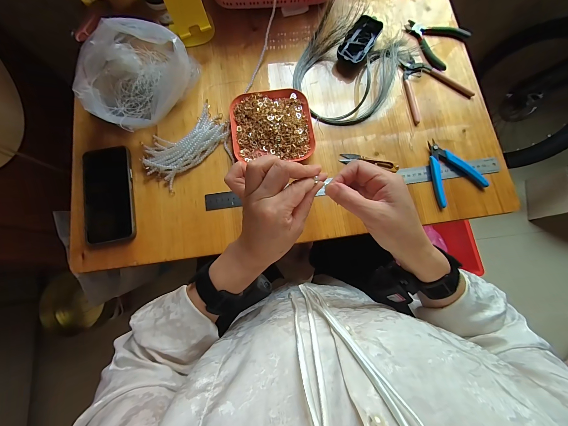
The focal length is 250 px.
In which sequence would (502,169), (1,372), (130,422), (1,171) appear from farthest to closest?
(1,372) → (1,171) → (502,169) → (130,422)

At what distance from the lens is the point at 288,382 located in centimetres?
18.9

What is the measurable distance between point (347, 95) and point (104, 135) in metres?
0.459

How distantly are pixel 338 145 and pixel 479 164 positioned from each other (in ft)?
0.841

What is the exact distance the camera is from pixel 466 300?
0.960ft

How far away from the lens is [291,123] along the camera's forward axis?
0.434m

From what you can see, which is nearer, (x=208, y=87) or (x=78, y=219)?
(x=78, y=219)

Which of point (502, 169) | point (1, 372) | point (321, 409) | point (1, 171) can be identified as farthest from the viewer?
point (1, 372)

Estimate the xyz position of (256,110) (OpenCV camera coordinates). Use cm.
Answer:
(-4.8, -18.2, 43.6)

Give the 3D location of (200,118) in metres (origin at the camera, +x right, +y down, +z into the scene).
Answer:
(-0.152, -0.174, 0.448)

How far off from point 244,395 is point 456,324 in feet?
0.896

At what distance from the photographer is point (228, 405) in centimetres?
17.5

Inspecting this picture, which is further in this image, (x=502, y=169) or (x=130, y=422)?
(x=502, y=169)

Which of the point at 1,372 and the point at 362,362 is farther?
the point at 1,372

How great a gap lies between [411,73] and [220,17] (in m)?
0.400

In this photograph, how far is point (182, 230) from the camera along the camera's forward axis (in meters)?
0.413

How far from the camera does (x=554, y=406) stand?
0.580ft

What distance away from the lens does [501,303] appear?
30.5 cm

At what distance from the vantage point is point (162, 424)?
0.171 meters

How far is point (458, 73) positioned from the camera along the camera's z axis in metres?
0.487

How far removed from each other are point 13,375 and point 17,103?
95.9 cm

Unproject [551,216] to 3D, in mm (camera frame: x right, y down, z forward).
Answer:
(1206, 17, 1106)

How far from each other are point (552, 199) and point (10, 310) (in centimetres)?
222.7
